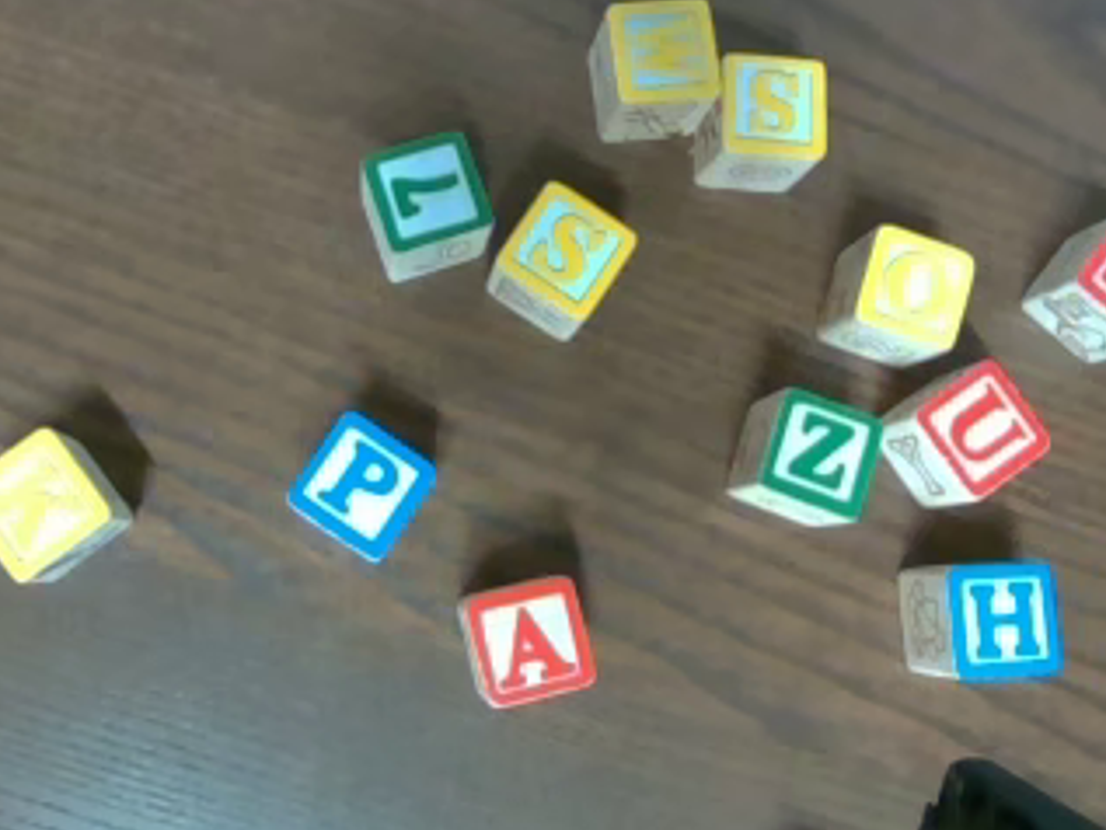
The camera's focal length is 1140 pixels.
<question>Does the right side of the frame lie nearer to the yellow-topped cube seen at (x=898, y=273) than the left side does? Answer in JSON.</question>
<answer>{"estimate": "yes"}</answer>
<question>Is the yellow cube seen at (x=563, y=256)'s pixel column index in the image lower than the yellow-topped cube seen at (x=898, y=273)'s? Answer in JSON.</question>
<answer>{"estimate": "yes"}</answer>
